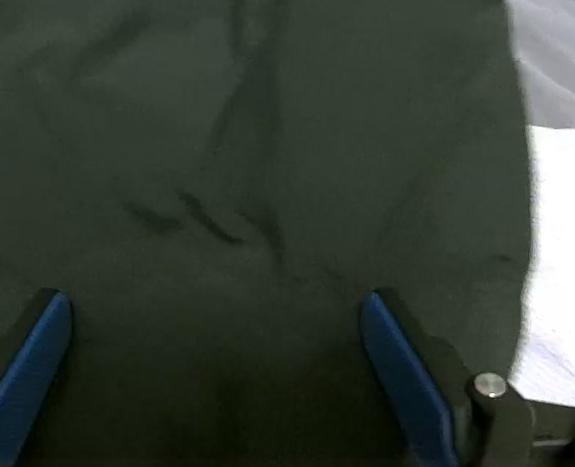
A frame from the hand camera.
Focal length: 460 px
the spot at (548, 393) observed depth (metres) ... 0.194
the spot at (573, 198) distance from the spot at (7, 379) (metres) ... 0.282
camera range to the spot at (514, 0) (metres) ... 0.296
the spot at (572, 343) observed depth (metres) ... 0.204
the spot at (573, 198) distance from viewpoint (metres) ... 0.236
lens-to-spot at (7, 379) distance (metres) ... 0.071
